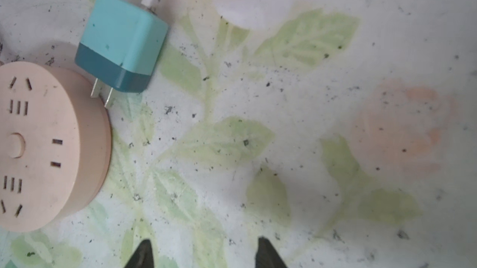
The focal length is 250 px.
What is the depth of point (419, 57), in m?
0.124
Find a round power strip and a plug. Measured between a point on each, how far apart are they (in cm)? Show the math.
Round power strip: pixel (35, 139), depth ≈ 15.6 cm
Plug: pixel (121, 41), depth ≈ 14.1 cm
Gap in the image plane ≈ 7.7 cm
Depth gap = 15.6 - 14.1 = 1.5 cm
Distance = √(gap in the image plane² + depth gap²) = √(7.7² + 1.5²) = 7.8 cm
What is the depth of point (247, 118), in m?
0.147
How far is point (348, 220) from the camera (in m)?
0.131
